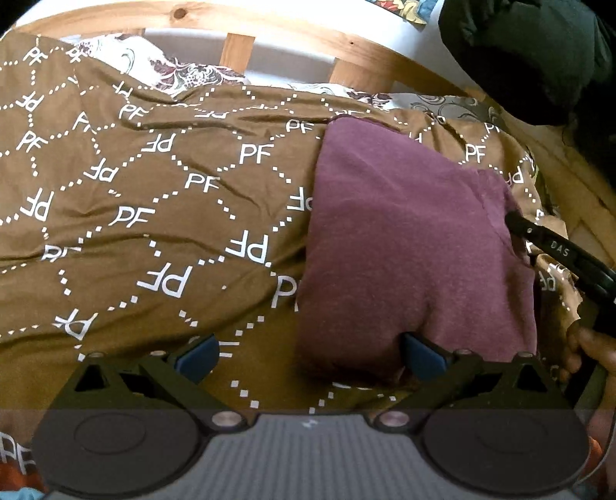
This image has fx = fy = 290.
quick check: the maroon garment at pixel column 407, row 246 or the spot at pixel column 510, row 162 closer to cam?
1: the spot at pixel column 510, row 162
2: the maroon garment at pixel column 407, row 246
2
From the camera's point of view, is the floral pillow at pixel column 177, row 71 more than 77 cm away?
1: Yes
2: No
2
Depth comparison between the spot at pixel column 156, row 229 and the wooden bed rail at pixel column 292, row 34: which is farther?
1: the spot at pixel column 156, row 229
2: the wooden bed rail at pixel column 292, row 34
2
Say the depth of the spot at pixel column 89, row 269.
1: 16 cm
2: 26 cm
1
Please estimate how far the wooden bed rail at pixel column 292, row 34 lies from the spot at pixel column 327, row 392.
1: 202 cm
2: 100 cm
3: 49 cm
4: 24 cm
3
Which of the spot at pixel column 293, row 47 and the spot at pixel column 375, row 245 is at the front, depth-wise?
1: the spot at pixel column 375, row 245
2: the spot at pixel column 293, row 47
1
